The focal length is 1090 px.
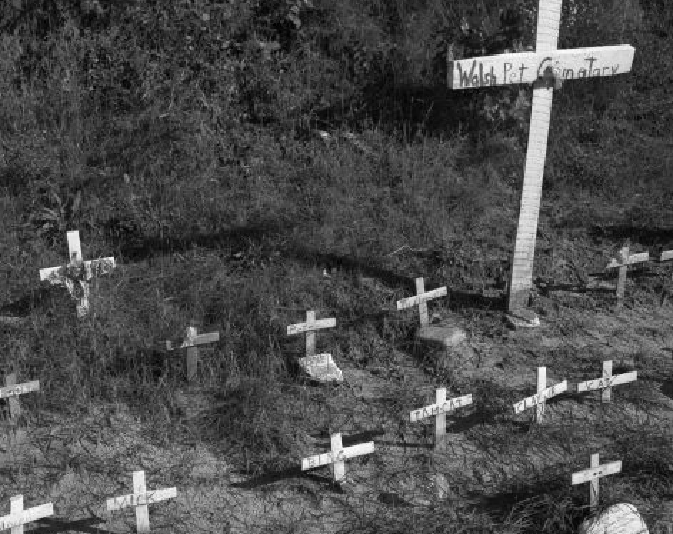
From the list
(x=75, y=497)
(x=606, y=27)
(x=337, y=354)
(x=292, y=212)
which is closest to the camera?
(x=75, y=497)

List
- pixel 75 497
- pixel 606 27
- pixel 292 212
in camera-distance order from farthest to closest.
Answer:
pixel 606 27 → pixel 292 212 → pixel 75 497

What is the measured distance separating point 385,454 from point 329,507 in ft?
1.53

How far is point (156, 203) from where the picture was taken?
6.92 meters

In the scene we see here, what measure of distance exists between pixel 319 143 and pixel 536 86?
2.12 metres

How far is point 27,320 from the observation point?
5.83m

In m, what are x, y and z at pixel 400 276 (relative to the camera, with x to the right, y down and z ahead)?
(0.38, 0.06, 6.46)

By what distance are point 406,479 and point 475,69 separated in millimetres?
2107

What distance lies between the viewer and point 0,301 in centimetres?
598

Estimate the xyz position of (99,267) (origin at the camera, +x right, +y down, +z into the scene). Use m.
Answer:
(-1.25, 0.00, 5.76)

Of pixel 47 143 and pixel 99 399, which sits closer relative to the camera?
pixel 99 399

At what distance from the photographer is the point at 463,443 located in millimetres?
5258

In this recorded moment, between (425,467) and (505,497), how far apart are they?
0.41 m

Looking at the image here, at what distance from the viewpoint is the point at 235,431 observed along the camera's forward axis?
519 cm

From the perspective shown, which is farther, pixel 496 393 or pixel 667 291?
pixel 667 291

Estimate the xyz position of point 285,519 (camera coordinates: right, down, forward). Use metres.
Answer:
(-0.23, 1.10, 4.74)

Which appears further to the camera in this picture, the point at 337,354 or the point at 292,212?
the point at 292,212

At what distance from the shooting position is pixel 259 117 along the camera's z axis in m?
7.87

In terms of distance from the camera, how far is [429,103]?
26.5 ft

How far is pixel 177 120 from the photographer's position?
737 centimetres

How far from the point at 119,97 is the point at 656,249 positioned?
148 inches

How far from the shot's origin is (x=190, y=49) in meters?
7.77

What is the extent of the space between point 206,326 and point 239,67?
2.69m
